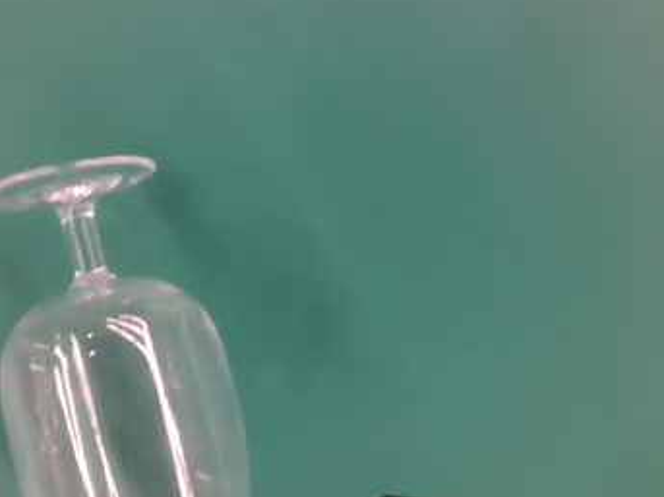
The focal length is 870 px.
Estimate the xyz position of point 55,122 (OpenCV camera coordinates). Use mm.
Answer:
(-117, -53, 368)

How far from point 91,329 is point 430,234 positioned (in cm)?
15.2

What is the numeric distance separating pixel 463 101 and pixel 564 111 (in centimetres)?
4.5

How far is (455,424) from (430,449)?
0.053 ft

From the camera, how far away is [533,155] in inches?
15.49

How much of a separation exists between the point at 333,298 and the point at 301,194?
0.048m

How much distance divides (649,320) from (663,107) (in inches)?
3.73

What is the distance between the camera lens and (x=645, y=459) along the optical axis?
0.405 m

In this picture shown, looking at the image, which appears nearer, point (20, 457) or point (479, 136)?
point (20, 457)

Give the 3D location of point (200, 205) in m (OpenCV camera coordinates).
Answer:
(-0.057, -0.018, 0.377)

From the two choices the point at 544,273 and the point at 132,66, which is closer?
the point at 132,66

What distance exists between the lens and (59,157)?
1.209 feet

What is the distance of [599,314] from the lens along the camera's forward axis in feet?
1.311

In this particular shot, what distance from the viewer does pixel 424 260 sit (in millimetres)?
389

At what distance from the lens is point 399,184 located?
387 millimetres

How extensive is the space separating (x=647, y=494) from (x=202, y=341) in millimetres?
215

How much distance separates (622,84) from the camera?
0.397 meters

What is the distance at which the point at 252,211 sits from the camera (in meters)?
0.379

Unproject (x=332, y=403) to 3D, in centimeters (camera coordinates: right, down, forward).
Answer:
(0.0, 6.9, 38.7)

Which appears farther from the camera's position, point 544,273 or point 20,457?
point 544,273

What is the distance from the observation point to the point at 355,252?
385 mm
